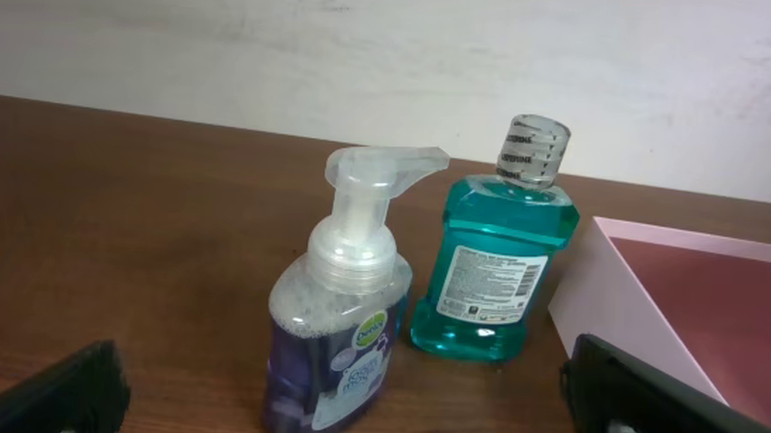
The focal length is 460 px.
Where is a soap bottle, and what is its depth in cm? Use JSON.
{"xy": [338, 303], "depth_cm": 20.5}
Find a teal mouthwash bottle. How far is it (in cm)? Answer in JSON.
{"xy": [510, 215], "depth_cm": 25.6}
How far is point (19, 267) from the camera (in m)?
0.343
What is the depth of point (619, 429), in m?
0.080
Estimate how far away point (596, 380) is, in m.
0.084
